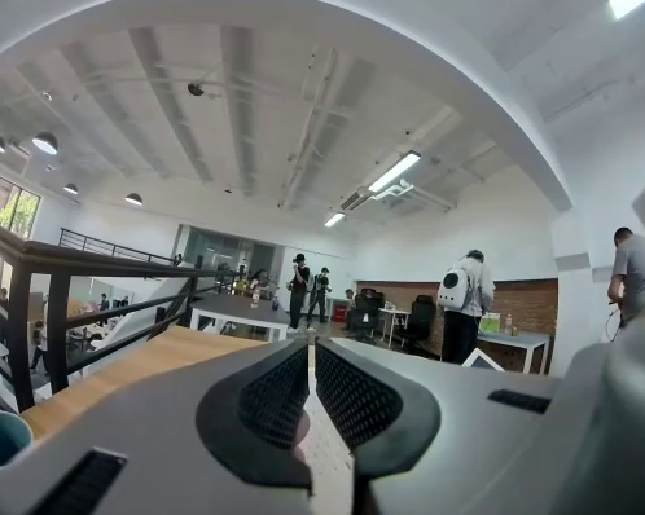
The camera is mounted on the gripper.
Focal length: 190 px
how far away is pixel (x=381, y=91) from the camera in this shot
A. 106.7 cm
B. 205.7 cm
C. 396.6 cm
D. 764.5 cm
B.
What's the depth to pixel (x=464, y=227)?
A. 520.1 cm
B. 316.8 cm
B.
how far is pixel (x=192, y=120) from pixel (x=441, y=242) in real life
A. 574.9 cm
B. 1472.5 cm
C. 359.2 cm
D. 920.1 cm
A.
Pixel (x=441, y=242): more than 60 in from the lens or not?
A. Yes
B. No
A.
